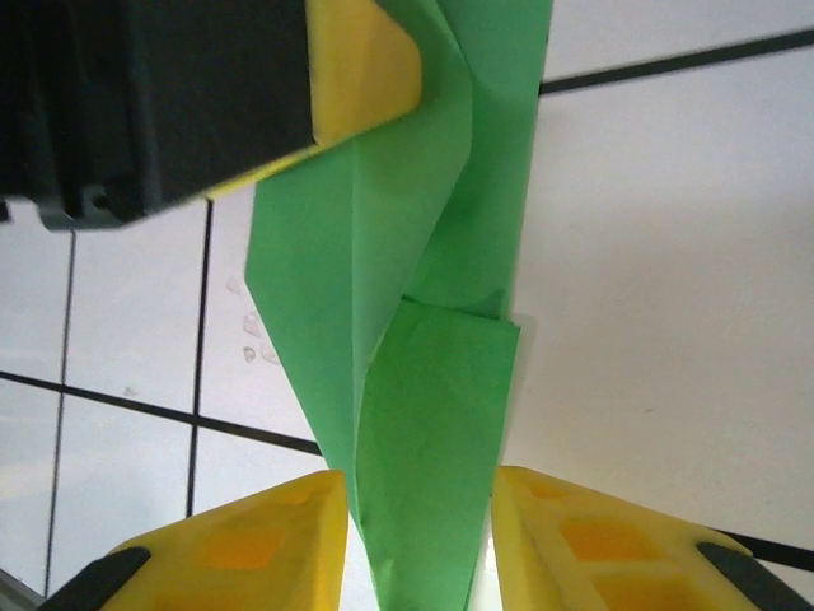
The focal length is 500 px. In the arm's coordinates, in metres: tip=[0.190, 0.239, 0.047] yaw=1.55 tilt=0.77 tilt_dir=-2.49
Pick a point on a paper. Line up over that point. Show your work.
Paper: at (433, 407)
Going straight down, the gripper lands at: (496, 462)
Offset right in the image ≈ -0.016 m
Offset up in the image ≈ 0.013 m
Image right, in the arm's axes = (cos(yaw), sin(yaw)) = (cos(1.55), sin(1.55)) = (0.021, 1.000)
Image up, in the arm's axes = (-sin(yaw), cos(yaw)) = (-1.000, 0.021)
Move = offset right · image right + offset up · image up = -0.016 · (0.021, 1.000) + 0.013 · (-1.000, 0.021) = (-0.013, -0.016) m
New position = tip + move = (0.190, 0.239) + (-0.013, -0.016) = (0.177, 0.223) m
Distance to move = √((-0.013)² + (-0.016)²) = 0.021 m
Lined up before the move (within 0.02 m)? 0.021 ≥ 0.02, so no
